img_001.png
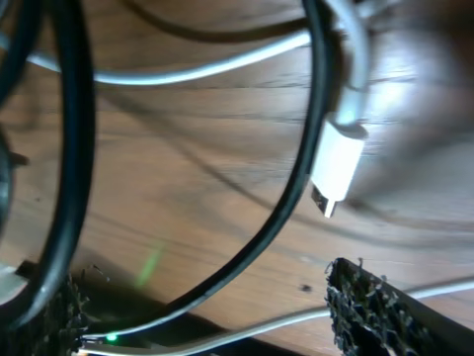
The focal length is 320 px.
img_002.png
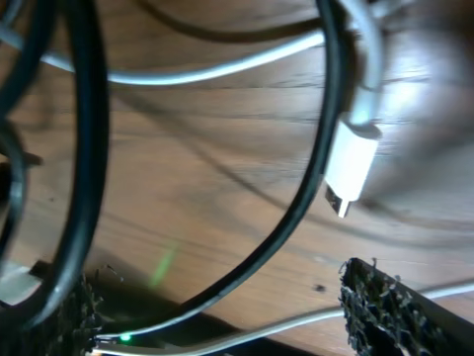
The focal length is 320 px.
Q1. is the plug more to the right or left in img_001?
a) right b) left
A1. a

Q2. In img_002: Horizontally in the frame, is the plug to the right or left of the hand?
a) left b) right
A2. b

